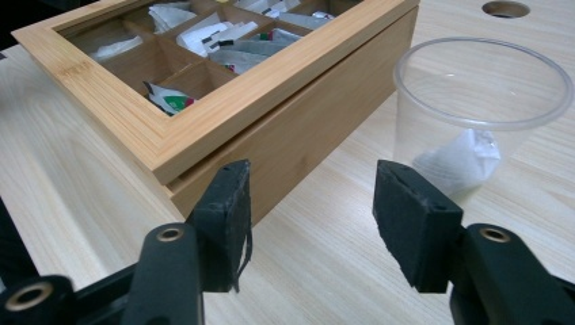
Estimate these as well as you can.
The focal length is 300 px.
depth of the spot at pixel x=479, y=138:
0.12 m.
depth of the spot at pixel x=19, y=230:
0.22 m.
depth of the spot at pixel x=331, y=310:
0.16 m.
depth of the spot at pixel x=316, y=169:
0.23 m.
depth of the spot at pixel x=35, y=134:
0.30 m.
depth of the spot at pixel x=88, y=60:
0.19 m.
